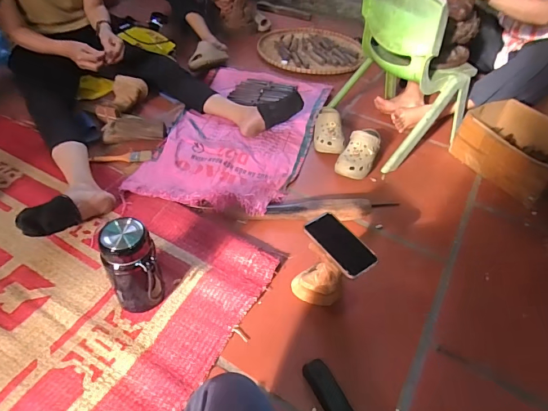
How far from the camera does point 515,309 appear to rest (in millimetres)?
812

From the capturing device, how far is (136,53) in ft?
4.717

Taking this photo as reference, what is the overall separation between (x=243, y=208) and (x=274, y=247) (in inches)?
5.09

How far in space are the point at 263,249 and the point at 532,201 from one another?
0.764 m

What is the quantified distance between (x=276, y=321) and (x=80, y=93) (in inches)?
42.97

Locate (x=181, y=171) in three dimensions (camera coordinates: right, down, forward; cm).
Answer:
(-27.0, -9.9, 108.2)

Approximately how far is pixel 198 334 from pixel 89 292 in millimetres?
261

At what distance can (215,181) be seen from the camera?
1070 mm

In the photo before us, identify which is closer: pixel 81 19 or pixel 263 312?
pixel 263 312

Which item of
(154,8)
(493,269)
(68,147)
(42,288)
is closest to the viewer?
(42,288)

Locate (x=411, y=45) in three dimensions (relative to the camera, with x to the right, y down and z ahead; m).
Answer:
(0.362, -0.420, 0.979)

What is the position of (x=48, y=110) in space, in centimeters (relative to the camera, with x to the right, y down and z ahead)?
(-64.7, -27.2, 106.7)

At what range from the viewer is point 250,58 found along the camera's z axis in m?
1.589

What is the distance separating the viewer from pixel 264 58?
160.4cm

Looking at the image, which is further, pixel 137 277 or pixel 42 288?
pixel 42 288

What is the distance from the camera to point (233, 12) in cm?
166.8

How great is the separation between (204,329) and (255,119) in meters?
0.692

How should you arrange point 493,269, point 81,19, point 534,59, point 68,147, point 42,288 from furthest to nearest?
point 81,19, point 534,59, point 68,147, point 493,269, point 42,288

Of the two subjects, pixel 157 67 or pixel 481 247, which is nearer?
pixel 481 247

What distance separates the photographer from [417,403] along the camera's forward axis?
2.291 ft

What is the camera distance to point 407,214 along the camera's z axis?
1036 millimetres

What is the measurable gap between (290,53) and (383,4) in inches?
26.47

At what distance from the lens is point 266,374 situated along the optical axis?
0.723 meters
